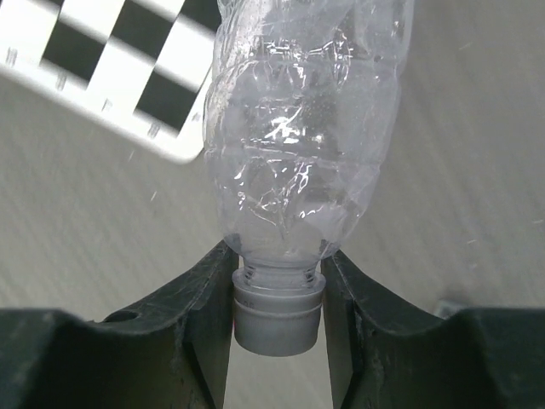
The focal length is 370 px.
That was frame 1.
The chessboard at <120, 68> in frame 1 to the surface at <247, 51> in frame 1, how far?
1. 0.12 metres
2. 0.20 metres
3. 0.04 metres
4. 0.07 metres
2. 0.20 metres
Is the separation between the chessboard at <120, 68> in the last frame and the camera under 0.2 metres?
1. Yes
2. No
2. No
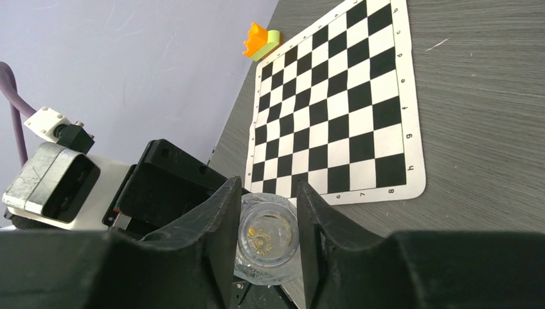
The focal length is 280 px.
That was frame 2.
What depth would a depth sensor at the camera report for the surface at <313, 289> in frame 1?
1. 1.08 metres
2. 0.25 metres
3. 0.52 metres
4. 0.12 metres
4. 0.12 metres
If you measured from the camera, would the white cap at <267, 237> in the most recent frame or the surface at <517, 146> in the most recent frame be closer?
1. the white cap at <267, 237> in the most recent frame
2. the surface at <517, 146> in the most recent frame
1. the white cap at <267, 237> in the most recent frame
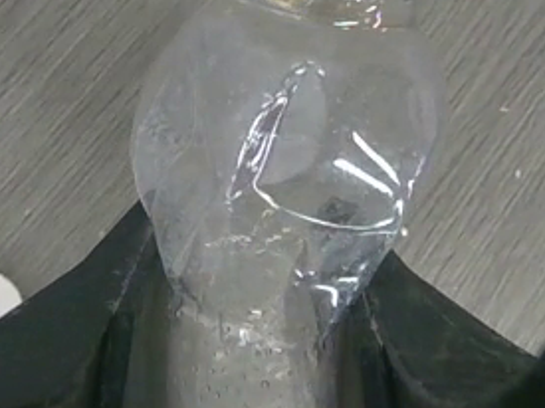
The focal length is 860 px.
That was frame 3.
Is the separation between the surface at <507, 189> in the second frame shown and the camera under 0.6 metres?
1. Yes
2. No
1. Yes
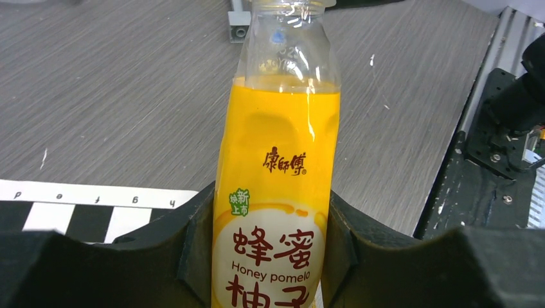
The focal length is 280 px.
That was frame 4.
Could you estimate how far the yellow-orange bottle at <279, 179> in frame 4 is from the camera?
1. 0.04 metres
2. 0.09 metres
2. 0.09 metres
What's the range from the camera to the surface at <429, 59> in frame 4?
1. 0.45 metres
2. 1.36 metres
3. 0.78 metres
1. 0.45 metres
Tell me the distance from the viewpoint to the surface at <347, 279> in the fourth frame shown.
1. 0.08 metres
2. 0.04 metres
1. 0.08 metres
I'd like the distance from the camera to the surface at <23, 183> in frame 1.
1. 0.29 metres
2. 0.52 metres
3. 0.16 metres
1. 0.29 metres
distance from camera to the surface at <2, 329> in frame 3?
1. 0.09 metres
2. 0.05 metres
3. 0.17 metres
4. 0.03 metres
1. 0.09 metres
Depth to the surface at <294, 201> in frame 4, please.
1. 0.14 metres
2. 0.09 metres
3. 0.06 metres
2. 0.09 metres
